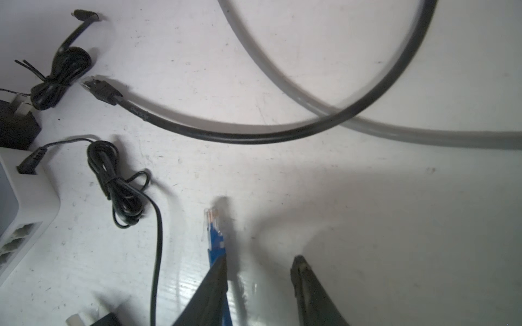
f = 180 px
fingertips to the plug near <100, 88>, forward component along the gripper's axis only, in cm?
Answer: 9.2 cm
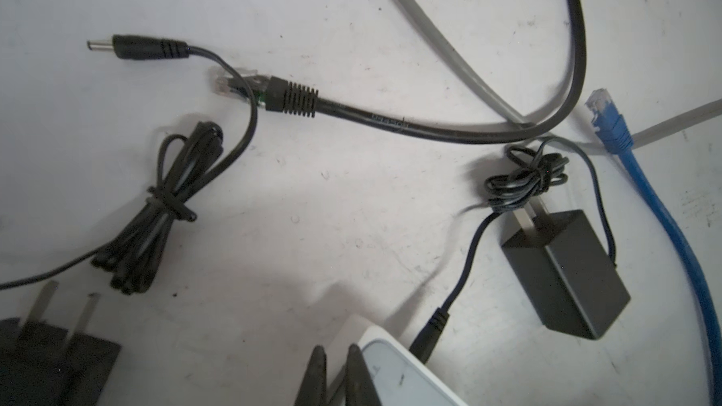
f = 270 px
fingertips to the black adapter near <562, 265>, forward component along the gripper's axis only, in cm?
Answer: 3.8 cm
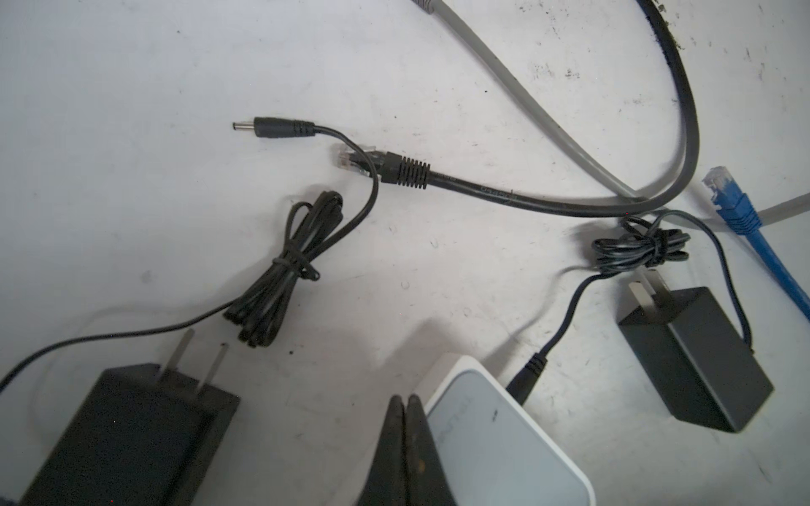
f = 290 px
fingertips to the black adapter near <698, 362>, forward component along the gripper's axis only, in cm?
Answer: 2.5 cm
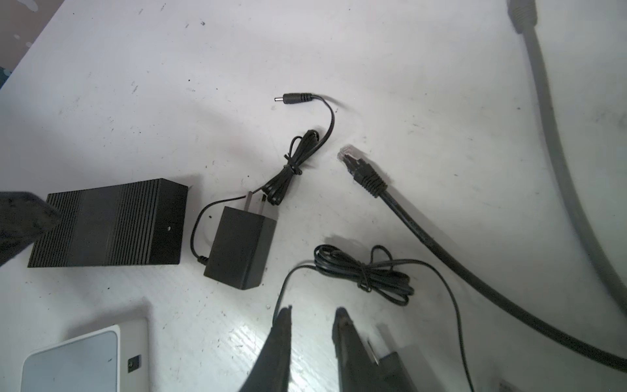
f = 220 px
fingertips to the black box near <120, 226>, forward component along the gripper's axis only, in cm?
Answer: 9.2 cm
